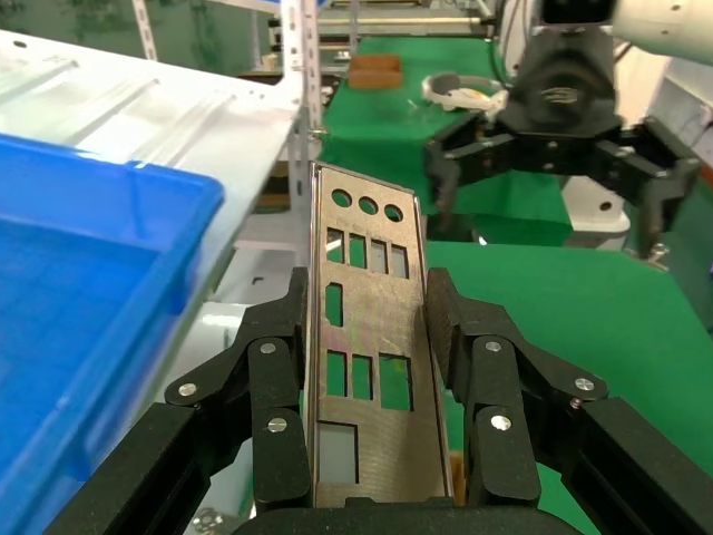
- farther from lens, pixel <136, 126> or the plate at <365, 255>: pixel <136, 126>
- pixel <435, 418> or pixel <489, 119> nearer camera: pixel <435, 418>
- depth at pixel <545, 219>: 1.346 meters
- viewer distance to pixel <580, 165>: 0.322 meters
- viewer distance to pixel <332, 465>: 0.123 meters
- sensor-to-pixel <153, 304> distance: 0.259 meters
